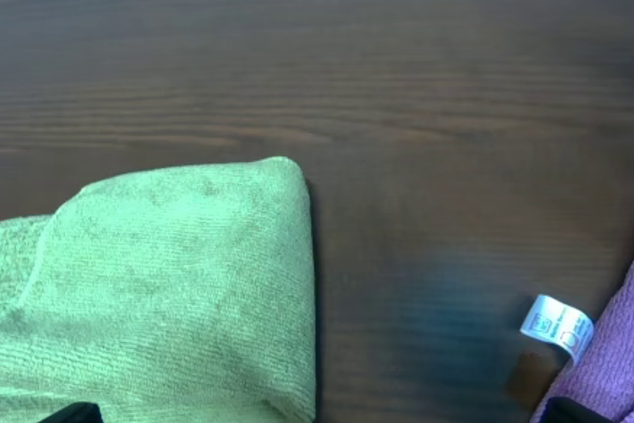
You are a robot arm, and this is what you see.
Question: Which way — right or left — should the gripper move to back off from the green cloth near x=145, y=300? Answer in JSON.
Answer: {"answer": "right"}

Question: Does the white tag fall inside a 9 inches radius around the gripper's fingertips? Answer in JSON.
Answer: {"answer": true}

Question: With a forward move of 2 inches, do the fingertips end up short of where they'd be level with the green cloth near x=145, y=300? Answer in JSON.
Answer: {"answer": true}

